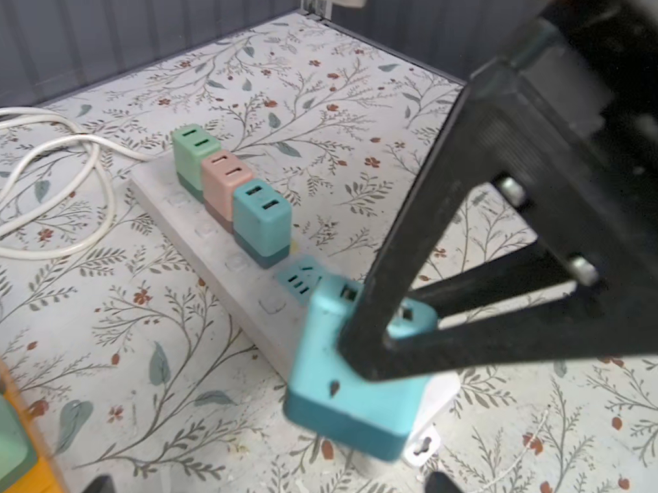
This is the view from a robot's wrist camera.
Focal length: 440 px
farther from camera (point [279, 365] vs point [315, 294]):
point [279, 365]
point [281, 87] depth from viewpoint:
54.9 centimetres
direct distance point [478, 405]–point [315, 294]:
20.8 centimetres
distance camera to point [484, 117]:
9.3 centimetres
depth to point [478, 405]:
30.1 centimetres
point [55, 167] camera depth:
40.4 centimetres
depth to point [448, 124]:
10.2 centimetres
